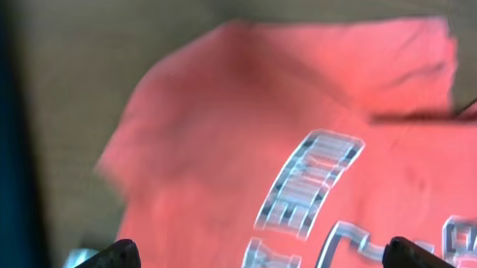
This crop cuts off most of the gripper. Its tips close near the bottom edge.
Prompt: I need to line up with the red fabric at (265, 85). How far sideways?
Response: 0.3cm to the right

Prompt: What forward distance along the tool axis separates the fingertips from the red fabric at (265, 85)?
Response: 19.9cm

